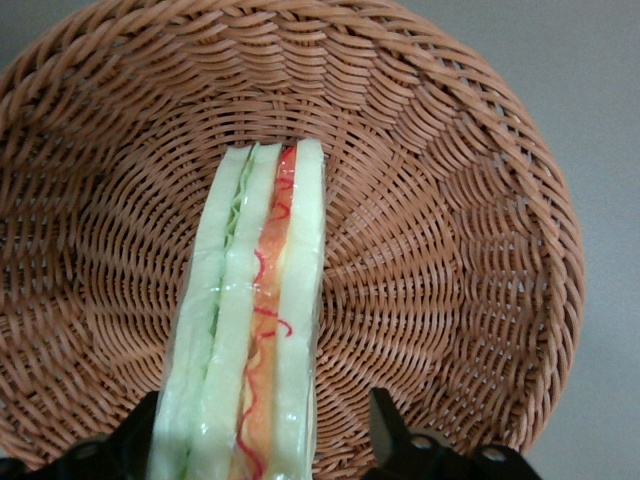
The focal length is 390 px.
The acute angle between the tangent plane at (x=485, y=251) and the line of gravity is 42 deg.
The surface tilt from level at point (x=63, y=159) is 60 deg.
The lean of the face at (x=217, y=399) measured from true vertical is 55 deg.
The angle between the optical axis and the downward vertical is 13 deg.
